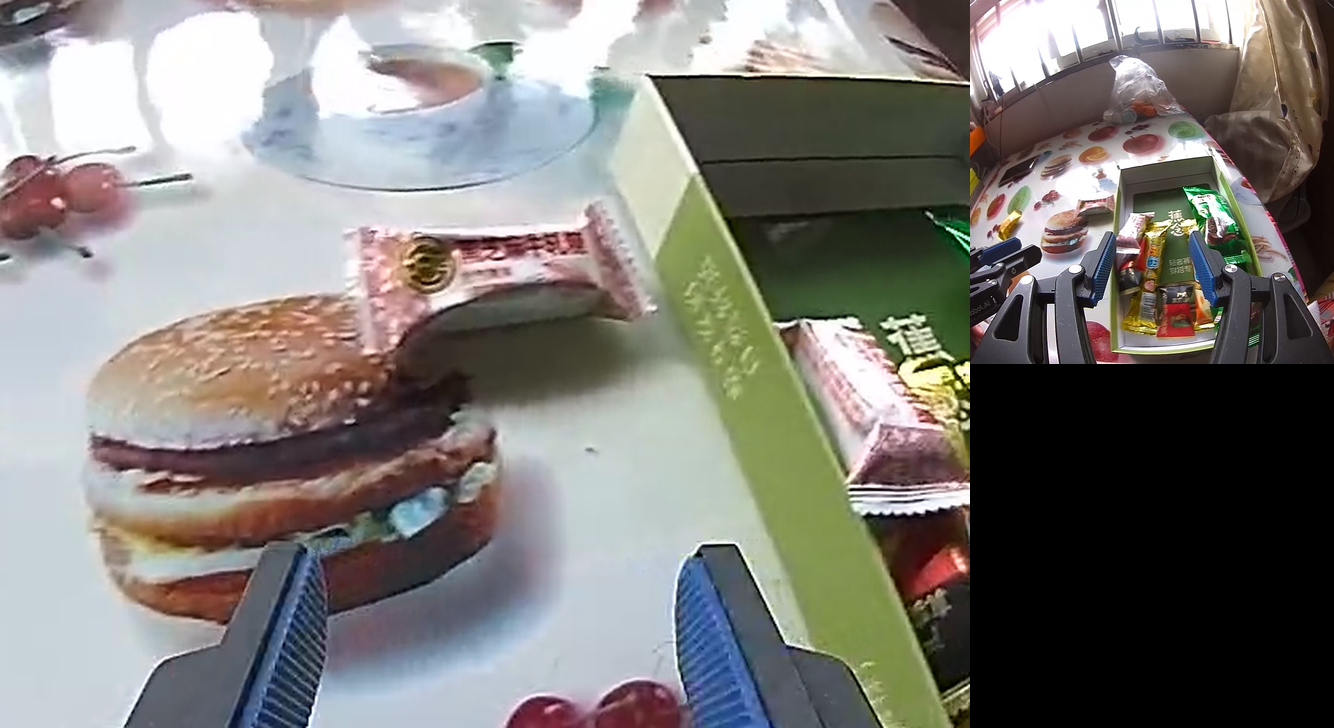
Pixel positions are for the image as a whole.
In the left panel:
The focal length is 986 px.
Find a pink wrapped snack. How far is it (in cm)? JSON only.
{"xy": [488, 279], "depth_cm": 23.6}
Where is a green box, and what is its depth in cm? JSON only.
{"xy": [711, 287], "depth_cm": 23.6}
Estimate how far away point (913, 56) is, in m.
0.369
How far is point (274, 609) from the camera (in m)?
0.101
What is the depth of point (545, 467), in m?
0.226
